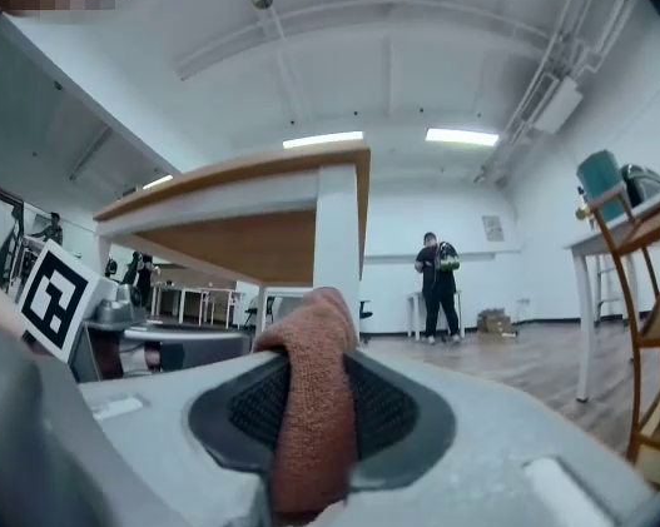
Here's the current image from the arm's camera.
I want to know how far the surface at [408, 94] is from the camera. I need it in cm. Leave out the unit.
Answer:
209.7
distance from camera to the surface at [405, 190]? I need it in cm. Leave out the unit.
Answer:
355.4
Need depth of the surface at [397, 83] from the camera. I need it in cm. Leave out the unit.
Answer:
194.8
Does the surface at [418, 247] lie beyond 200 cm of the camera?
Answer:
Yep
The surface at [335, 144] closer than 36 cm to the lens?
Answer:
Yep
